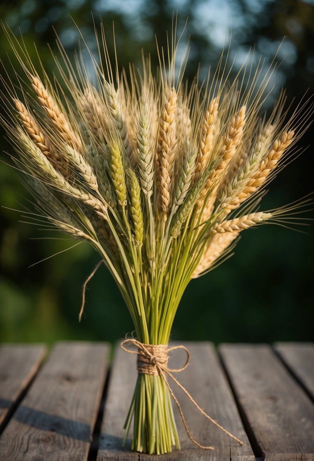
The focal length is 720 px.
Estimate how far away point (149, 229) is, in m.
0.582
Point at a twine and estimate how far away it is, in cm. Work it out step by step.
Pixel: (160, 367)
Opposite edges: (132, 338), (240, 444)
Size in the image = sqrt((240 - 132)^2 + (444 - 338)^2) = 151 px
Physical size ≈ 12.4 cm
Depth = focal length * physical size / size in the image = 720 * 12.4 / 151 = 59.1 cm
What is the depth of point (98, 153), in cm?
57.1
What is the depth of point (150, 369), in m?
0.590
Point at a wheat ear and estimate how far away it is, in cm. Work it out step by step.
Pixel: (166, 148)
Opposite edges: (164, 212), (170, 90)
Size in the image = sqrt((170 - 164)^2 + (212 - 90)^2) = 122 px
Physical size ≈ 9.1 cm
Depth = focal length * physical size / size in the image = 720 * 9.1 / 122 = 53.7 cm
